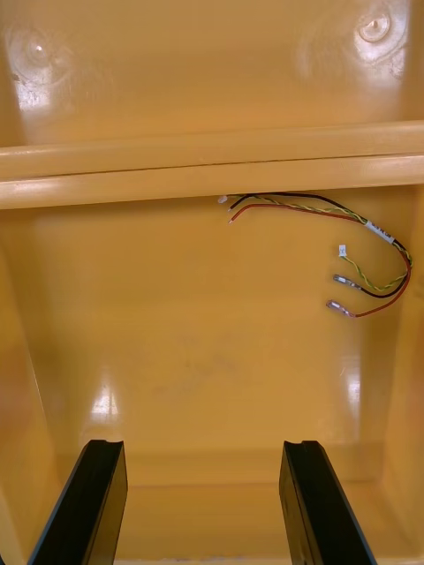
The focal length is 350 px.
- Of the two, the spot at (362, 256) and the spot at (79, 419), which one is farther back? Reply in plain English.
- That's the spot at (79, 419).
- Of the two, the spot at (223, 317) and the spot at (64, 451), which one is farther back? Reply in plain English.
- That's the spot at (64, 451).
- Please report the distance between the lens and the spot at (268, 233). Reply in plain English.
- It's 9.9 inches away.
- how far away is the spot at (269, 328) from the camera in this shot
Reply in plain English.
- Roughly 10.8 inches.
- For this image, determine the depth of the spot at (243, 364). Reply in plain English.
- It's about 11.2 inches away.
